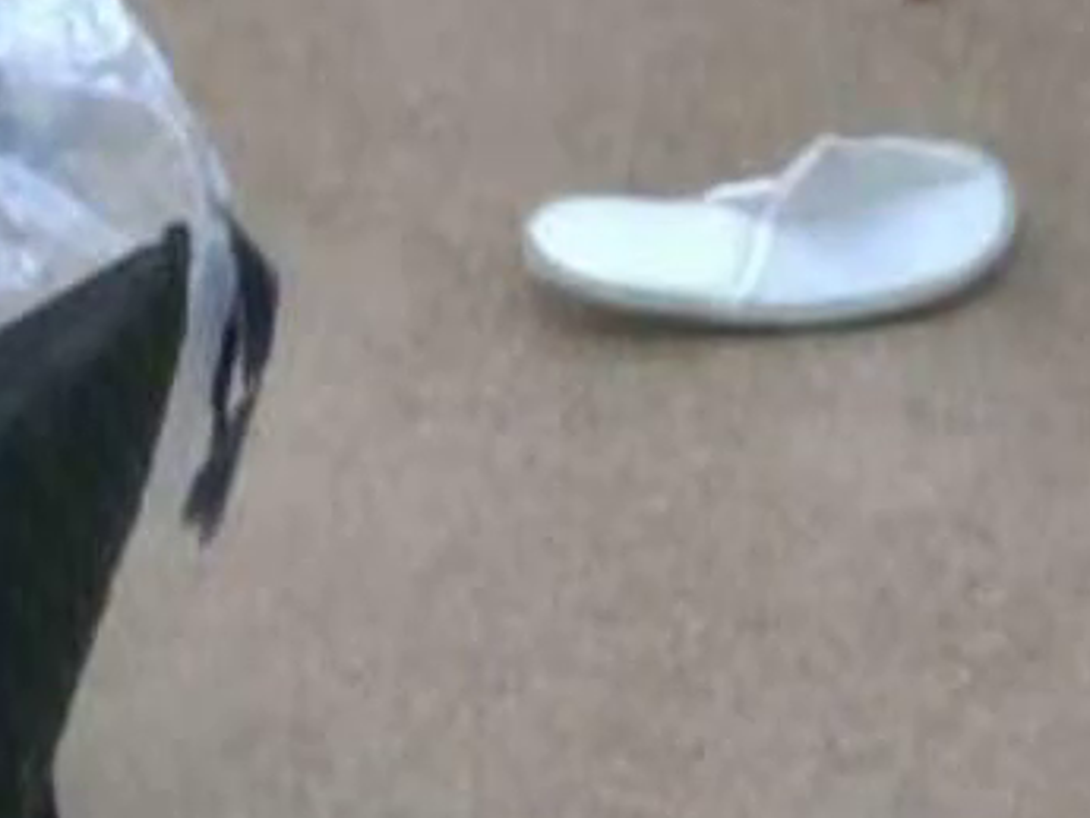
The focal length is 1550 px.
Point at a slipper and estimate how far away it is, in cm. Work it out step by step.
Pixel: (879, 225)
Edges: (533, 268), (1016, 207)
Size in pixels = sqrt((1016 - 533)**2 + (268 - 207)**2) = 487 px
Physical size ~ 25.1 cm
Depth = focal length * physical size / size in pixels = 1550 * 25.1 / 487 = 79.9 cm
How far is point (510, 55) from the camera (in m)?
0.96
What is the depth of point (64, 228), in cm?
36.8
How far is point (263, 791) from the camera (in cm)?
58.5
